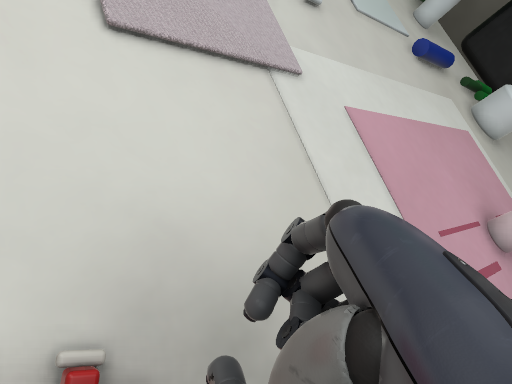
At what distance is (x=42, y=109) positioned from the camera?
0.26 m

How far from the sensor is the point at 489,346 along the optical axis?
72 mm

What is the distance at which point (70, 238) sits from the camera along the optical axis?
22.7 centimetres

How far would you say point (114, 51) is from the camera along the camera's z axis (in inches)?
12.82

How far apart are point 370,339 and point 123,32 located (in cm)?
34.6

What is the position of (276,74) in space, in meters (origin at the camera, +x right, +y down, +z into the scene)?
(0.026, -0.147, 0.470)

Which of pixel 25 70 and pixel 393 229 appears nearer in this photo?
pixel 393 229

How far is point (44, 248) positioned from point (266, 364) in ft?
0.54

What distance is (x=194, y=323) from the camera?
247mm

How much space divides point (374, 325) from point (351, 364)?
0.035 feet

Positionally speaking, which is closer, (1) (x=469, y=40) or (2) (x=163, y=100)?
(2) (x=163, y=100)

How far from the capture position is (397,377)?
0.08 m

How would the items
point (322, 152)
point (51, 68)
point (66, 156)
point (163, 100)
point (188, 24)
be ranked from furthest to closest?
point (322, 152) → point (188, 24) → point (163, 100) → point (51, 68) → point (66, 156)

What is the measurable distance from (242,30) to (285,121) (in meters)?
0.13

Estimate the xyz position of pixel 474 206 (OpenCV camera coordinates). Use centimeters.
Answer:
(37.8, 2.5, 64.9)

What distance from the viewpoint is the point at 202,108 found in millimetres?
358

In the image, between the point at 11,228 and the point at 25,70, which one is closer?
the point at 11,228

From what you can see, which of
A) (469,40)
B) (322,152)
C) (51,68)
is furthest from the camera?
(469,40)

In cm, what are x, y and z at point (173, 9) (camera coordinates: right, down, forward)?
(-8.6, -19.0, 39.2)

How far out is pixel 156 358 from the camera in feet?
0.73

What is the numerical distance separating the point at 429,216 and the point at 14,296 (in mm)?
494

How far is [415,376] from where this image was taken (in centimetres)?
7.4

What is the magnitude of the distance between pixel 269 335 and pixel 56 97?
0.759 feet
